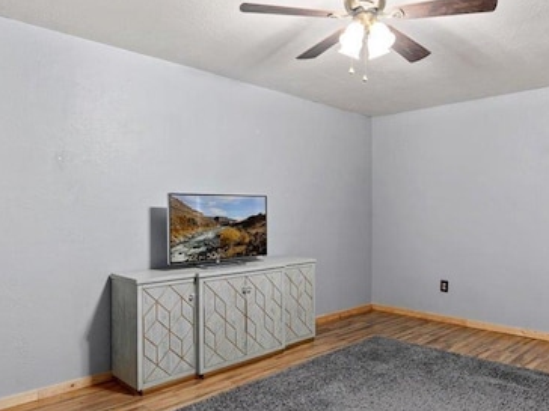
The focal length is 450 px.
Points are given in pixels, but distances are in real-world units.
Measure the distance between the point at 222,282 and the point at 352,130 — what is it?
2.80m

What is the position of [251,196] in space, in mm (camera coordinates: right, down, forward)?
(-197, -80, 4164)

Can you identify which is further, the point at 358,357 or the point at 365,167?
the point at 365,167

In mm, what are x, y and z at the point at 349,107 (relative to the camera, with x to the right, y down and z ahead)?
(902, -1159, 5259)

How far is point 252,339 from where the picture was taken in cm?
382

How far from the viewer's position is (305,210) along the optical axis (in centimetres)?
497

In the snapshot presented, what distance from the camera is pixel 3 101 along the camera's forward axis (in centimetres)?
313

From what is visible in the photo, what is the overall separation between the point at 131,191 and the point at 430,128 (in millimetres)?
3369

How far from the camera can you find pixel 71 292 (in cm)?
337

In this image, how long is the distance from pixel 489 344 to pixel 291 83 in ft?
10.4

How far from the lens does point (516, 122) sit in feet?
14.4

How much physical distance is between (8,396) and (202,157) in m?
2.26

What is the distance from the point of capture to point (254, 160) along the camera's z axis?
4.52 meters

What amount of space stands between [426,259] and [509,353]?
1.55m

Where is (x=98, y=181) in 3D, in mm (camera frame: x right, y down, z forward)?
(-1293, -176, 3523)

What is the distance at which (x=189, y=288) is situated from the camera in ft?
11.3

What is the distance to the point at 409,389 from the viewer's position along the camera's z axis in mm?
3078

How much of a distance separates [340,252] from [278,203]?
111 cm

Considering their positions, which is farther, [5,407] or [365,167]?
[365,167]

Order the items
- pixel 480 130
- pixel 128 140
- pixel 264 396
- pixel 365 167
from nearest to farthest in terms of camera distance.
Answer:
pixel 264 396 < pixel 128 140 < pixel 480 130 < pixel 365 167

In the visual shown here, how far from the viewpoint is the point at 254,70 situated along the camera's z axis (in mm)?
3985

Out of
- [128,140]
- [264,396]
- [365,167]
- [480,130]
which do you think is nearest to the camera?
[264,396]
